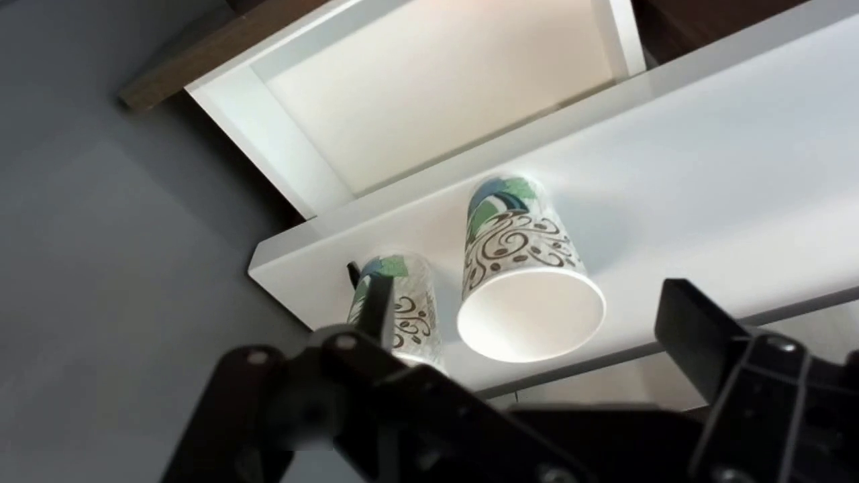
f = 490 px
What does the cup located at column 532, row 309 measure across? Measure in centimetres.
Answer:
Probably around 7.3 centimetres.
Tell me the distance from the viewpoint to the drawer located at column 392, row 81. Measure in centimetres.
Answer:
Estimated at 46.4 centimetres.
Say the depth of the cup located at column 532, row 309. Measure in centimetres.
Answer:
About 30.0 centimetres.
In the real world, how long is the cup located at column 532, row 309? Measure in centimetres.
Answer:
Around 11.6 centimetres long.
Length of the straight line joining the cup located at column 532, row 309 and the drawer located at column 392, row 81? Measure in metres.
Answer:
My estimate is 0.272 metres.
